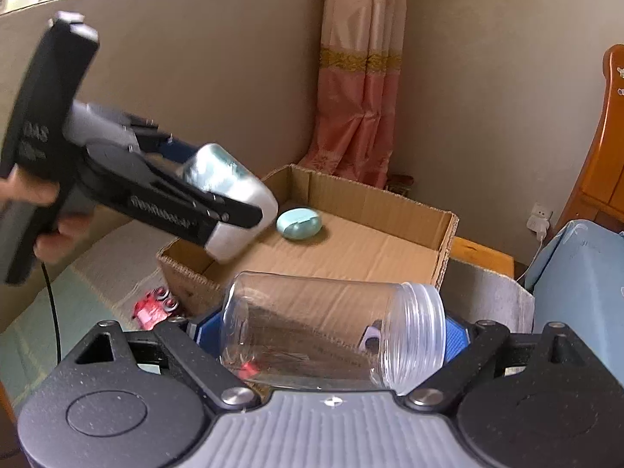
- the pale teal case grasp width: 0.059 meters.
